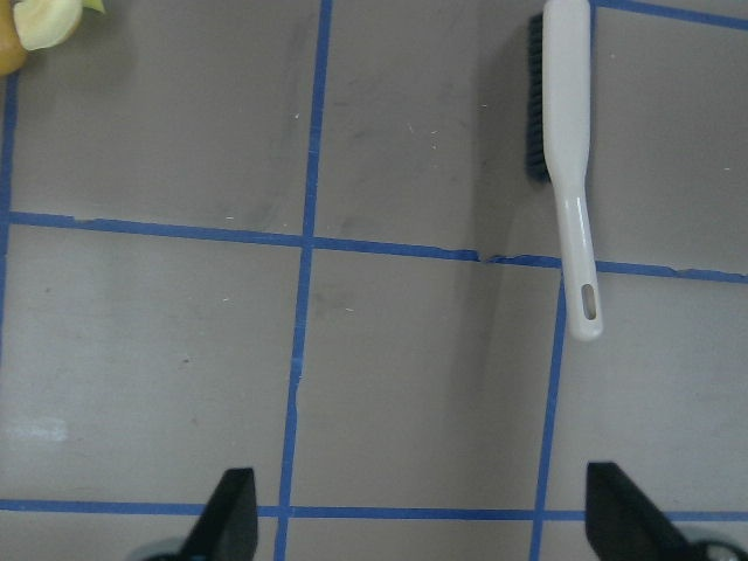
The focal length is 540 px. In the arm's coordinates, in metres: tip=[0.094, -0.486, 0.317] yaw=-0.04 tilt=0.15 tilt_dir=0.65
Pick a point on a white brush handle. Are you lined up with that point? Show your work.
White brush handle: at (567, 57)
Where the gripper would land: (349, 347)
Error right in the image ~ 0.176 m
Error up in the image ~ 0.236 m
Image right, in the arm's axes = (cos(yaw), sin(yaw)) = (cos(-0.04), sin(-0.04)) = (0.999, -0.040)
Image up, in the arm's axes = (-sin(yaw), cos(yaw)) = (0.040, 0.999)
Move = error right * image right + error up * image up = 0.176 * (0.999, -0.040) + 0.236 * (0.040, 0.999) = (0.185, 0.229) m
New position = tip + move = (0.094, -0.486) + (0.185, 0.229) = (0.279, -0.257) m
Distance to move = sqrt(0.185**2 + 0.229**2) = 0.294 m
Lined up (within 0.02 m)? 0.294 >= 0.02, so no
